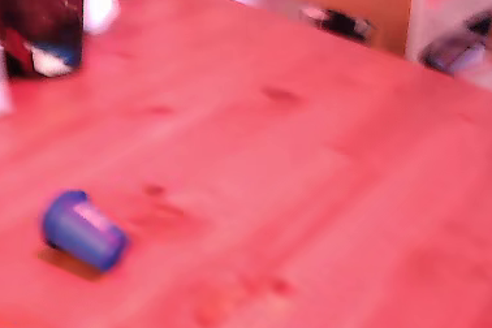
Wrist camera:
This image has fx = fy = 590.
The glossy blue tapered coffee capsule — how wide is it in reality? 27mm
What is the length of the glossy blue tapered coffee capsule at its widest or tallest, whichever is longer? 46mm
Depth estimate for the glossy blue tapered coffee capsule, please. 310mm
